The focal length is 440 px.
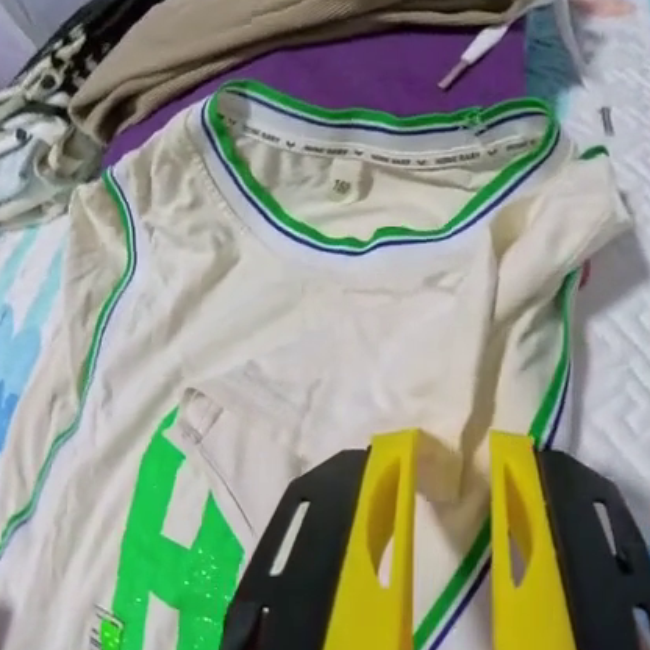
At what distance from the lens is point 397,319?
22.0 cm

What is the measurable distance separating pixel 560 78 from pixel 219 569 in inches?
14.98

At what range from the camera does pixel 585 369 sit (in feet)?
0.578

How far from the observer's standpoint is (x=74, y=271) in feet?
1.046

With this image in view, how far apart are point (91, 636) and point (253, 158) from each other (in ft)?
1.022

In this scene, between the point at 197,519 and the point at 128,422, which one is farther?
the point at 128,422

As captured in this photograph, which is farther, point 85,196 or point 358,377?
point 85,196

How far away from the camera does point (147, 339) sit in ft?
0.962

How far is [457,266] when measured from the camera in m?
0.224

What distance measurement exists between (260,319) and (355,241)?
0.071 m

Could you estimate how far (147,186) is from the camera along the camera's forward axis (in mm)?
299

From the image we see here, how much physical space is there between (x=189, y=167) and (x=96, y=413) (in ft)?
0.556

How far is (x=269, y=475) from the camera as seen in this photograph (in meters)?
0.213

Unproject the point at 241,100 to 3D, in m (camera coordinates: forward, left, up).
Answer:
(0.256, 0.055, 0.134)

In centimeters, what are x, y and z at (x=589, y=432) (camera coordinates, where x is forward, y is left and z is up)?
(16.3, -11.4, -4.3)

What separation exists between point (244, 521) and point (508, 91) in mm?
267

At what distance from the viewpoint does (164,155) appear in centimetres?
28.1

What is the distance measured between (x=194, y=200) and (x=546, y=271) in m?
0.231

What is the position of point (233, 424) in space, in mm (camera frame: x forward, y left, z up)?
(235, 50, -51)

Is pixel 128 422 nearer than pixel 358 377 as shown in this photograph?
No

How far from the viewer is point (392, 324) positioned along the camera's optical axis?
0.723ft
